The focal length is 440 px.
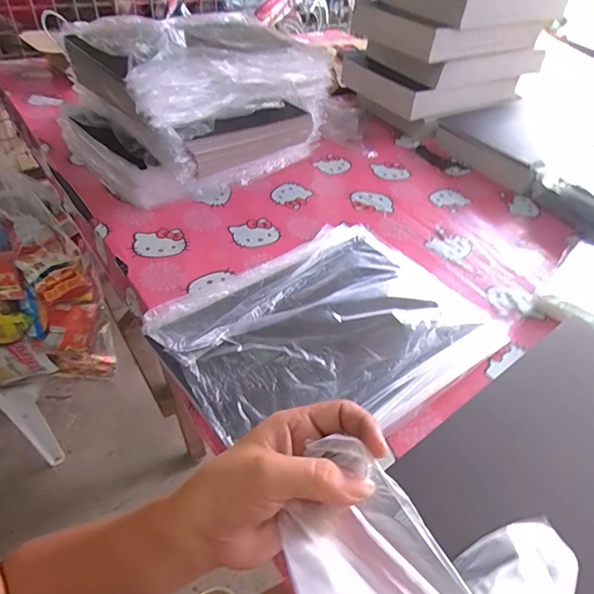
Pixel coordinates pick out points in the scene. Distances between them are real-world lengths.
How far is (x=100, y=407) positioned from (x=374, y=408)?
132.4 centimetres

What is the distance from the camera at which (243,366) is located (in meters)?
0.521

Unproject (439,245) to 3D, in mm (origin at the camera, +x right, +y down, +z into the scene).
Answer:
(246, -89, 763)

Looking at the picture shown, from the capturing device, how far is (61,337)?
3.548 feet

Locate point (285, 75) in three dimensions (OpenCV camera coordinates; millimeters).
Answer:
(-20, -395, 795)

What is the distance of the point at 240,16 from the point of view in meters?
0.925

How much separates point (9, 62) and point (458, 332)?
4.740ft

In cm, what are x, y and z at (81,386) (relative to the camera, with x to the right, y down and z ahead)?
(-72.7, 30.1, 149.8)

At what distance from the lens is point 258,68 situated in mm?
760

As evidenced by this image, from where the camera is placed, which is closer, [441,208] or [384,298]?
[384,298]

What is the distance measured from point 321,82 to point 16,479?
1.353 m

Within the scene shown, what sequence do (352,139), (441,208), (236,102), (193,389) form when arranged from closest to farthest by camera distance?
(193,389)
(236,102)
(441,208)
(352,139)

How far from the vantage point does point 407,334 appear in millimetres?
560

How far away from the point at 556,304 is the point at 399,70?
2.190 ft

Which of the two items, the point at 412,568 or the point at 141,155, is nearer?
the point at 412,568

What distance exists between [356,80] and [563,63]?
90.1 centimetres

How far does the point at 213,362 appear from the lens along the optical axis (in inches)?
20.47

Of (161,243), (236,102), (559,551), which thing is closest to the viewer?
(559,551)

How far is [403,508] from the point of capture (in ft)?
0.778

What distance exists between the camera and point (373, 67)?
3.549 feet

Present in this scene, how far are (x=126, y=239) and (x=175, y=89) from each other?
24.0cm

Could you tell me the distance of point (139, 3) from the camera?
151.6 centimetres

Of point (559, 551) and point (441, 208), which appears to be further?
point (441, 208)
